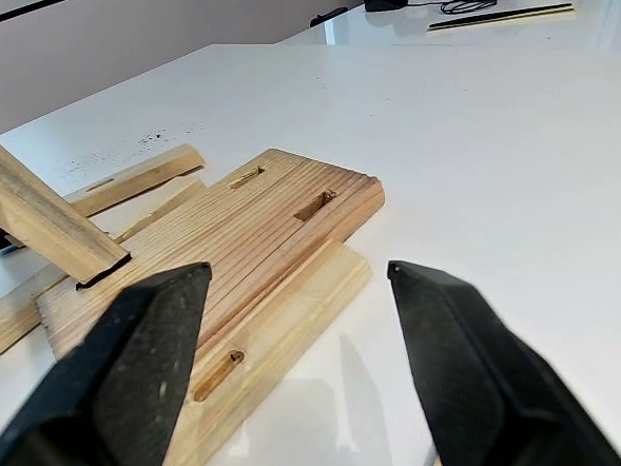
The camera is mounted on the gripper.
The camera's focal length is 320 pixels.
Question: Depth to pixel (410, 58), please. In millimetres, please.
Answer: ~481mm

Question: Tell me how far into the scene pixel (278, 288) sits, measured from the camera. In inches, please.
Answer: ~7.0in

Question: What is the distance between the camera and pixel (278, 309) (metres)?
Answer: ~0.168m

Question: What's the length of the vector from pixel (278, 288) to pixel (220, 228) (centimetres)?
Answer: ~7.5cm

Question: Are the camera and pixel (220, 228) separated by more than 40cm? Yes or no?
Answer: no

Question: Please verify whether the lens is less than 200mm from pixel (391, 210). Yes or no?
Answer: no

